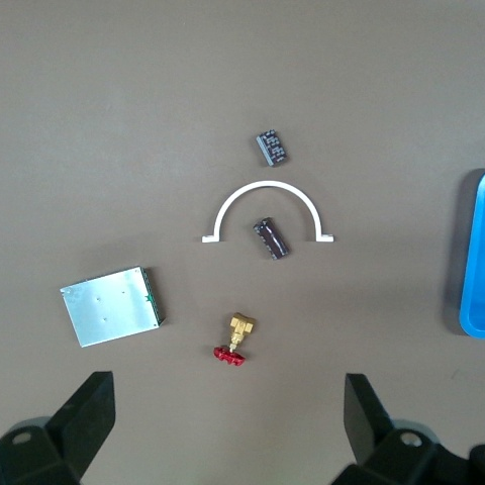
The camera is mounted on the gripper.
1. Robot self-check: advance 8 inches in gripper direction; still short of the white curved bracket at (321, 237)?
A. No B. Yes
B.
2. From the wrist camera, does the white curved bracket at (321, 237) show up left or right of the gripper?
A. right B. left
A.
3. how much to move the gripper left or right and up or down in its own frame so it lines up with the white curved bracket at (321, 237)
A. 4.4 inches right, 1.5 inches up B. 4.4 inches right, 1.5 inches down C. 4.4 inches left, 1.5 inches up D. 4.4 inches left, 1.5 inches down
A.
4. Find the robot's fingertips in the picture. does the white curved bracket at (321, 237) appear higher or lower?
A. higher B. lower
A.
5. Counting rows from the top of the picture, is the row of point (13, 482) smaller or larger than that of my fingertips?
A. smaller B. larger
B.
